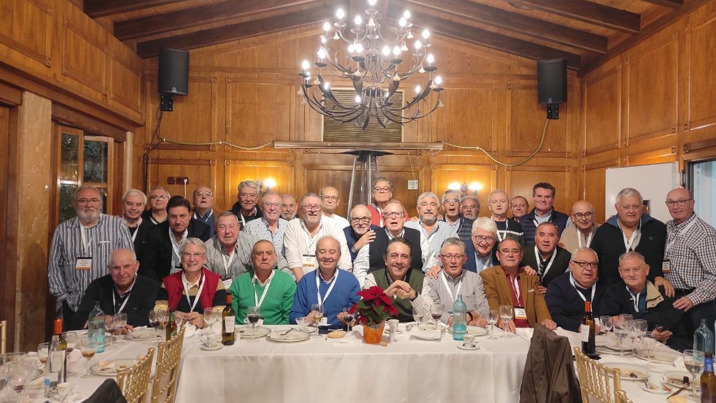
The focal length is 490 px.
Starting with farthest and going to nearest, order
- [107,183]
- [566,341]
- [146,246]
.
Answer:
[107,183] → [146,246] → [566,341]

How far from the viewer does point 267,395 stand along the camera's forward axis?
285cm

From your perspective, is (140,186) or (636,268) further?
(140,186)

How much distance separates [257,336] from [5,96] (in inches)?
128

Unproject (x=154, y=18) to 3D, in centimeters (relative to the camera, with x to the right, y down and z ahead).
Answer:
(-264, -237, 643)

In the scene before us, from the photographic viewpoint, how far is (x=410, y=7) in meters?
7.12

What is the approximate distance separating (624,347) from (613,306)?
0.73m

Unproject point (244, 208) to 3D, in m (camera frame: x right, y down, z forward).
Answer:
(-1.26, 0.08, 5.45)

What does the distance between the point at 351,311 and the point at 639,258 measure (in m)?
2.10

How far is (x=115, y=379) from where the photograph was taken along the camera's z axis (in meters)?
2.44

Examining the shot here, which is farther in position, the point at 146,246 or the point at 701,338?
the point at 146,246

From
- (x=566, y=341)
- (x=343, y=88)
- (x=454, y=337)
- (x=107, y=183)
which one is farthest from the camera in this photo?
(x=343, y=88)

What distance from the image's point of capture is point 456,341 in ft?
10.3

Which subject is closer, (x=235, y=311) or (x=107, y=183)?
(x=235, y=311)

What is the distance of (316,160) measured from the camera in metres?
7.69

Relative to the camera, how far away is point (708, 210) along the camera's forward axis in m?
5.16

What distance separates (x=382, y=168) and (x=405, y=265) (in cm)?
404

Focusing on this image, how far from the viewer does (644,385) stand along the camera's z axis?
7.75 ft

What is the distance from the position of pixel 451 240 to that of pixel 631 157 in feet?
12.9

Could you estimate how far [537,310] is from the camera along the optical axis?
3.71m

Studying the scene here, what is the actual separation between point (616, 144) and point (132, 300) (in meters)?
6.20

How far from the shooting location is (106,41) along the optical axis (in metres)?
6.15

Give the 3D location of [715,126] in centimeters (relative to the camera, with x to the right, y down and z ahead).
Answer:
(352, -74, 481)
